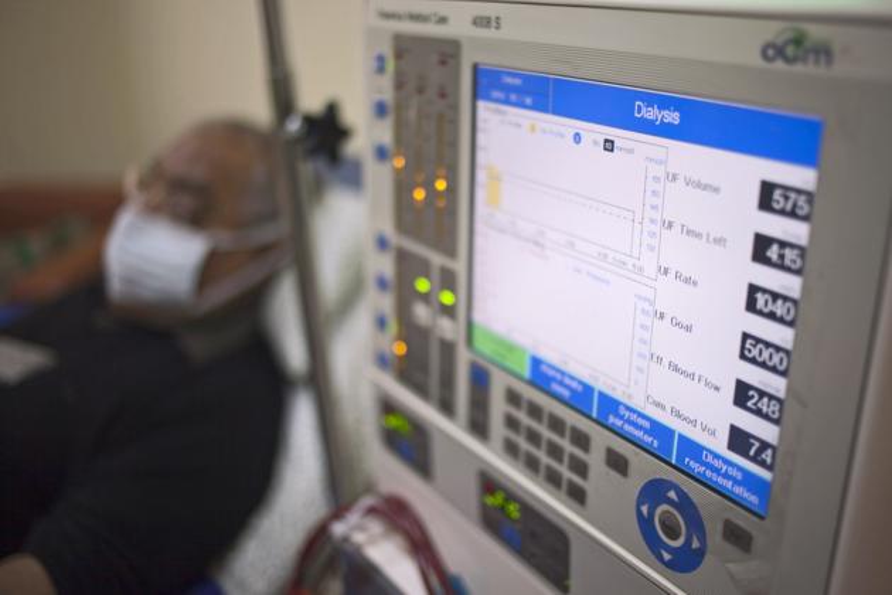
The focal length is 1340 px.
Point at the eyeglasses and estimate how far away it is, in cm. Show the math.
Pixel: (169, 194)
Opposite edges: (123, 180), (210, 208)
Apparent size = sqrt((210 - 123)^2 + (208 - 180)^2) = 91 px
Physical size ≈ 8.8 cm
Depth = focal length * physical size / apparent size = 1340 * 8.8 / 91 = 129.6 cm
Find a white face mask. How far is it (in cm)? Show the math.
Pixel: (180, 261)
Opposite edges: (105, 262), (286, 259)
Apparent size = sqrt((286 - 105)^2 + (262 - 259)^2) = 181 px
Physical size ≈ 17.4 cm
Depth = focal length * physical size / apparent size = 1340 * 17.4 / 181 = 128.8 cm
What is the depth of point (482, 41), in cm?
81.9
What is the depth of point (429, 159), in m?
0.88
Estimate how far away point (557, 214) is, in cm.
80.8
